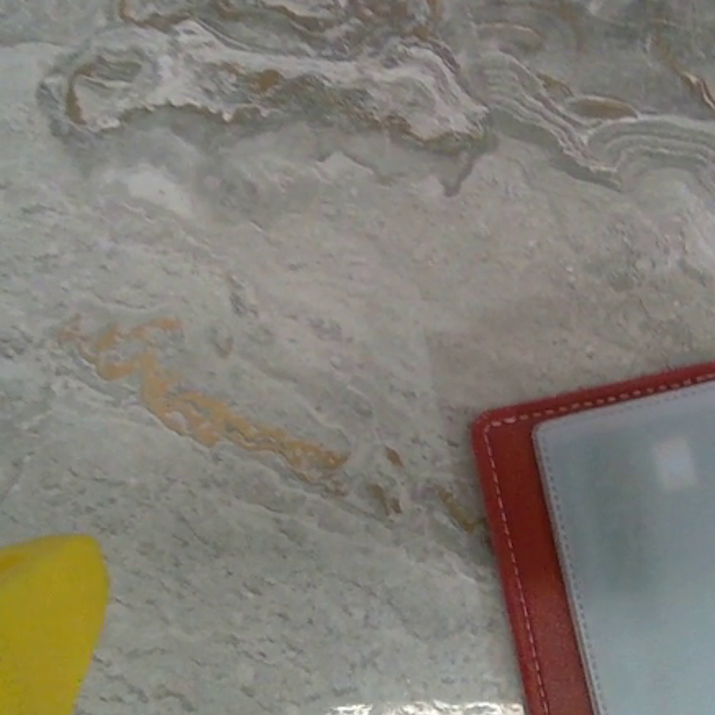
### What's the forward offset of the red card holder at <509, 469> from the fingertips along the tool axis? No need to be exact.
around 5cm

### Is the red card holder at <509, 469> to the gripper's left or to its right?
right

